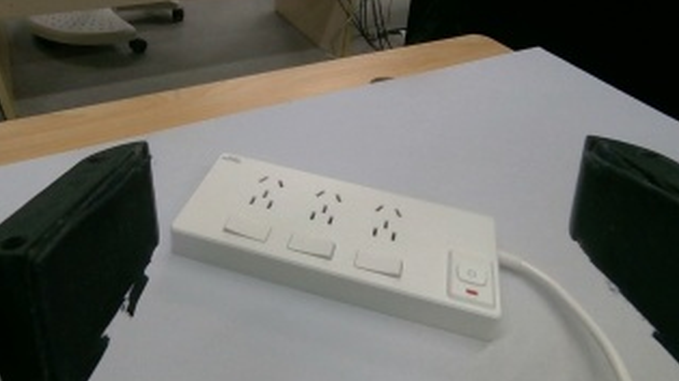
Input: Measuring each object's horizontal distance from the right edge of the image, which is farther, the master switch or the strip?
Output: the strip
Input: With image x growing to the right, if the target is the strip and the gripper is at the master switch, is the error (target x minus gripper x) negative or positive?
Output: negative
